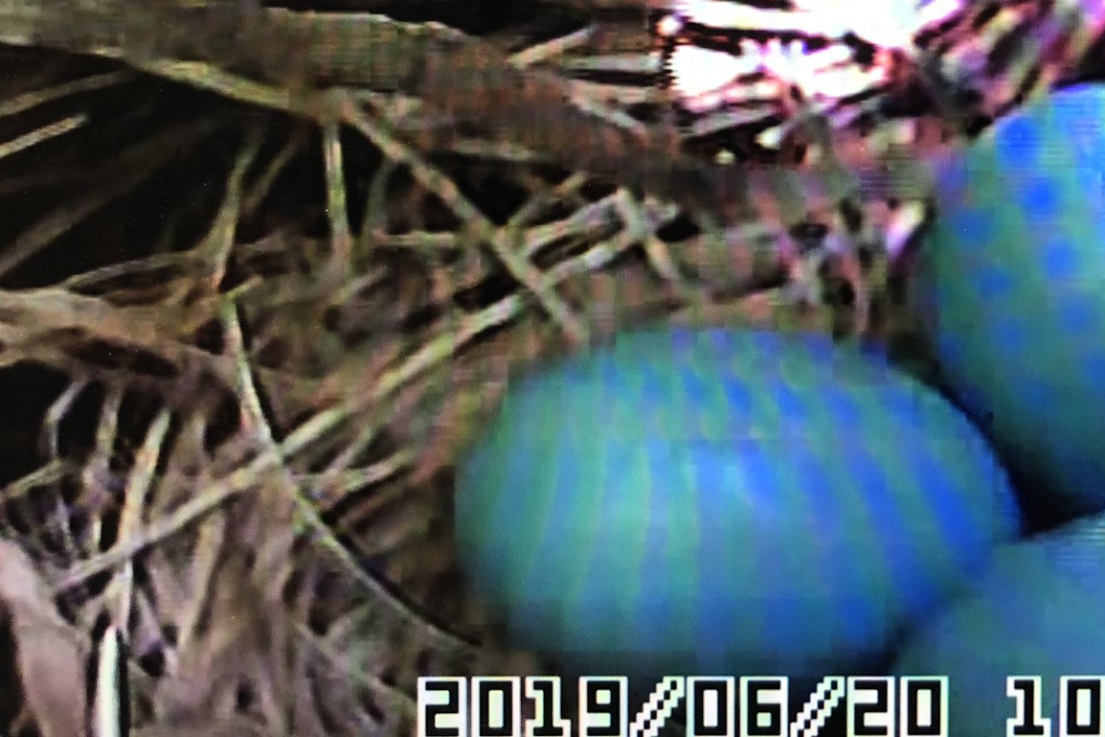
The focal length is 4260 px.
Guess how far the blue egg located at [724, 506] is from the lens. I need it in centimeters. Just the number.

20.9

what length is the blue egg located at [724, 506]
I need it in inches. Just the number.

1.1

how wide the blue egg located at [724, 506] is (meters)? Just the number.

0.017

